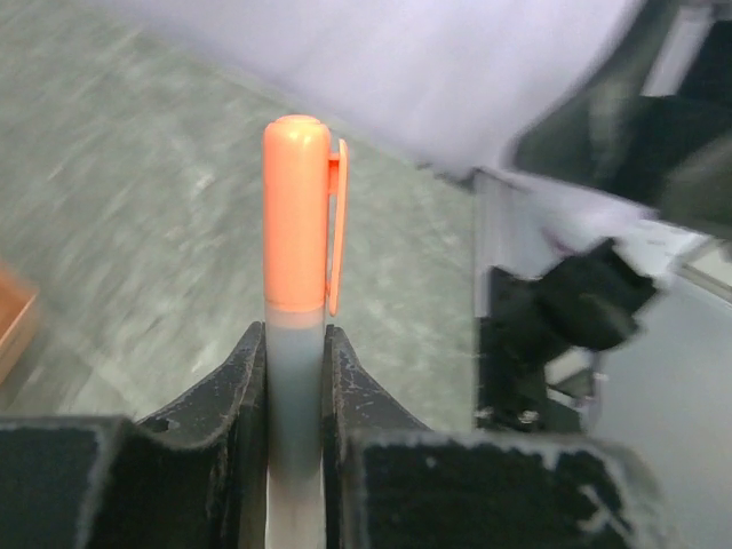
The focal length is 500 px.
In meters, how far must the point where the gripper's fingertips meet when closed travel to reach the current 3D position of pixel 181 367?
0.254

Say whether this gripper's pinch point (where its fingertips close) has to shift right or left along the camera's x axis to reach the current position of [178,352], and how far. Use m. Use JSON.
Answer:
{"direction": "left", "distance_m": 0.126}

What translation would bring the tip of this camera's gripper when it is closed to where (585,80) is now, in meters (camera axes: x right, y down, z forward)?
(0.115, -0.104, 0.077)

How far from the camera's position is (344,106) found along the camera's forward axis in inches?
26.91

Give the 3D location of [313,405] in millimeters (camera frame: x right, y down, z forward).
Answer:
(-9, 23, 86)

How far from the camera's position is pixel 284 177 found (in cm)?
9.8

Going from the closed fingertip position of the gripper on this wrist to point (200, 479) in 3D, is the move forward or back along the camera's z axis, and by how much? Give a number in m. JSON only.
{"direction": "back", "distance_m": 0.103}

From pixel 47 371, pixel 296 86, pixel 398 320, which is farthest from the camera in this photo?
pixel 296 86

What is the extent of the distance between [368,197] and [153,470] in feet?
1.845

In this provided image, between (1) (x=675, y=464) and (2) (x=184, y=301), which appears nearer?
(2) (x=184, y=301)

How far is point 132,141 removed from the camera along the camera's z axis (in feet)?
1.556

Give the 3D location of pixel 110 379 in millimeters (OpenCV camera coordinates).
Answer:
(-182, 75, 335)

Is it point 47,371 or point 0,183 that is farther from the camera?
point 0,183

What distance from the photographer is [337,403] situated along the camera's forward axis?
0.284 feet

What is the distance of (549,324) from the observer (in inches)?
18.82

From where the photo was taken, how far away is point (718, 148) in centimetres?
16.6

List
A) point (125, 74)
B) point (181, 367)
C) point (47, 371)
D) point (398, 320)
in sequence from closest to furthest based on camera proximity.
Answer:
point (47, 371), point (181, 367), point (398, 320), point (125, 74)

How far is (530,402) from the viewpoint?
1.618ft

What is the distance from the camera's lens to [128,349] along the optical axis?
0.354 metres

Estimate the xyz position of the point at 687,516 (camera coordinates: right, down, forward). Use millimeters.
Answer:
(318, 240, 513)

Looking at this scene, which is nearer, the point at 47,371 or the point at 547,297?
the point at 47,371

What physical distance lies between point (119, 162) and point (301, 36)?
300mm

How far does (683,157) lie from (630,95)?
0.036m

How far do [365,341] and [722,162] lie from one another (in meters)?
0.332

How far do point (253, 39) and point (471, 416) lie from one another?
527 mm

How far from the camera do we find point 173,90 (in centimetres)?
54.3

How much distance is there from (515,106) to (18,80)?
1.872 ft
